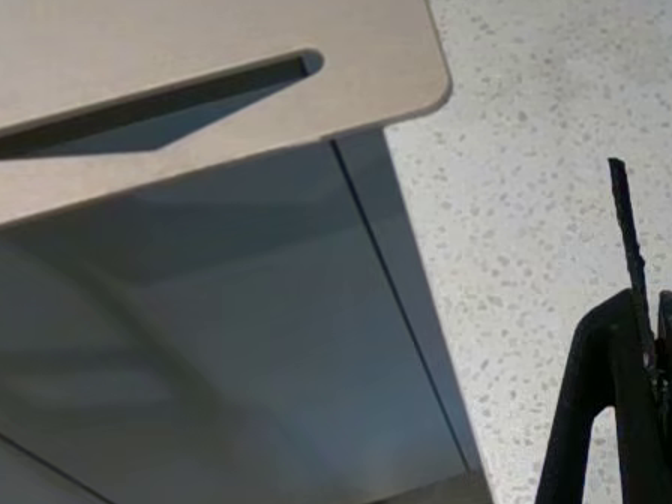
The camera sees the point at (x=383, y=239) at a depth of 625 millimeters.
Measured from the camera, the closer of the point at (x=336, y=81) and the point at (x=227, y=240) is the point at (x=336, y=81).
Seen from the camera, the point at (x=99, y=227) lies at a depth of 577 millimeters.
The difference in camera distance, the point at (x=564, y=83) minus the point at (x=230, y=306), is -264 millimeters.
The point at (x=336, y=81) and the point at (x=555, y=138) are 97 millimeters apart.
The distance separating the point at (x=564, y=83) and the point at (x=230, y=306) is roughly 330 millimeters.
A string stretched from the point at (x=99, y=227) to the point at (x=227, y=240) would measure 71 millimeters.
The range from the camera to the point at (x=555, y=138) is 396 millimeters.
